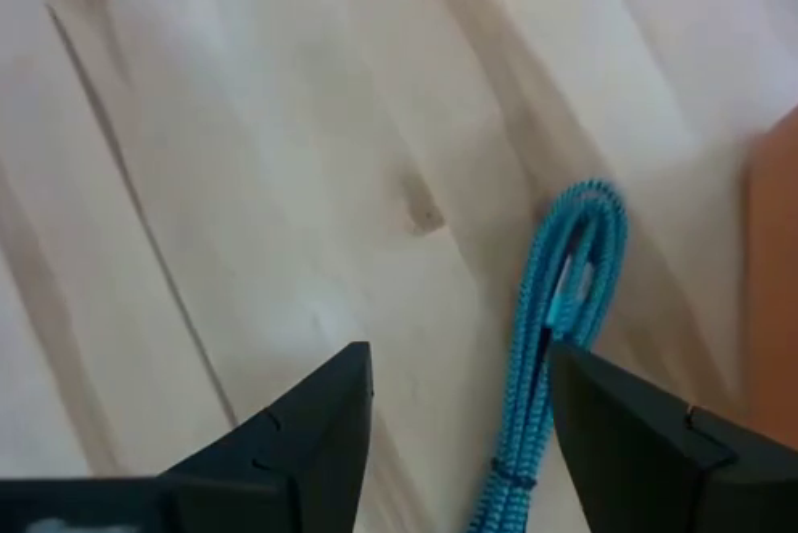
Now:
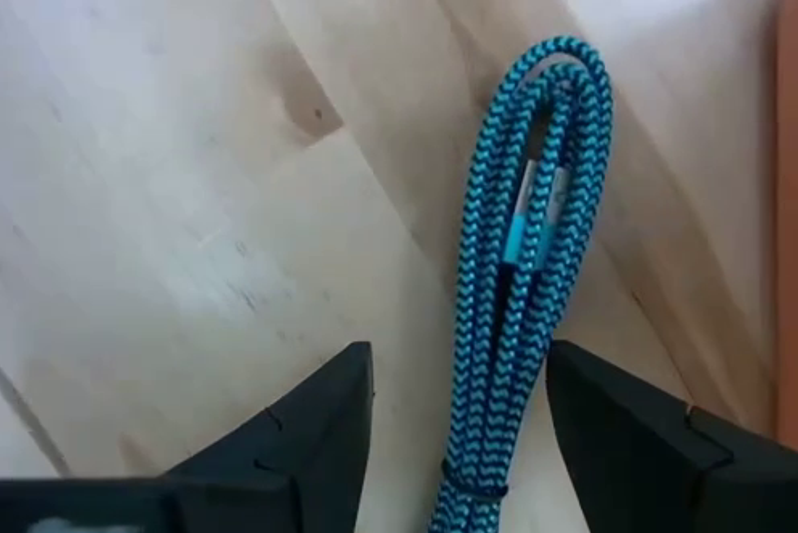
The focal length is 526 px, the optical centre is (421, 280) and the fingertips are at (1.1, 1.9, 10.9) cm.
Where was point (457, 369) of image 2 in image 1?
[508, 393]
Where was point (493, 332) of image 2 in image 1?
[534, 370]
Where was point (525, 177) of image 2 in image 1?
[564, 268]
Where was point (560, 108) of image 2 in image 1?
[590, 225]
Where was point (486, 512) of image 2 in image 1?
[519, 495]
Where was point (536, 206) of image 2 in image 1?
[571, 287]
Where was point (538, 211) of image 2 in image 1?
[572, 291]
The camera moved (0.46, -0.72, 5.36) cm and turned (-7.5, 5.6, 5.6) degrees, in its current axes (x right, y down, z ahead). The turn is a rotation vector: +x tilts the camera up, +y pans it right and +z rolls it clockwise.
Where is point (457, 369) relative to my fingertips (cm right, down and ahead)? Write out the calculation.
Match in image 1: (508, 393)
Lens distortion: small
Without the rotation = (508, 393) rotated by (7.5, -5.6, -5.6) degrees = (462, 315)
Disparity in y = 315 - 369 = -54 px
Pixels from centre = 315 - 280 = 35 px
Depth = (focal length · move down - pixels from centre · move ahead) / disparity = (526 · (-0.72) - 35 · 5.36) / (-54) = (-378.72 - 187.6) / (-54) = -566.32 / (-54) = 10.5 cm
Right of the camera = (x - centre x) · depth / focal length = (457 - 421) · 10.5 / 526 = 0.7 cm
Down from the camera = (y - centre y) · depth / focal length = (369 - 280) · 10.5 / 526 = 1.8 cm
Offset = (right, down, depth) - fingertips = (0.7, 1.8, 10.5) - (1.1, 1.9, 10.9) = (-0.4, -0.1, -0.4) cm
Between the fingers? yes
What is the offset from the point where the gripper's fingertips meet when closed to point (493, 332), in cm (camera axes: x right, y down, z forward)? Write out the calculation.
Match in image 1: (534, 370)
Lens distortion: small
Without the rotation = (534, 370) rotated by (7.5, -5.6, -5.6) degrees = (485, 291)
Disparity in y = 291 - 332 = -41 px
Pixels from centre = 291 - 280 = 11 px
Depth = (focal length · move down - pixels from centre · move ahead) / disparity = (526 · (-0.72) - 11 · 5.36) / (-41) = (-378.72 - 58.96) / (-41) = -437.68 / (-41) = 10.7 cm
Right of the camera = (x - centre x) · depth / focal length = (493 - 421) · 10.7 / 526 = 1.5 cm
Down from the camera = (y - centre y) · depth / focal length = (332 - 280) · 10.7 / 526 = 1.1 cm
Offset = (right, down, depth) - fingertips = (1.5, 1.1, 10.7) - (1.1, 1.9, 10.9) = (0.4, -0.8, -0.2) cm
Between the fingers? yes
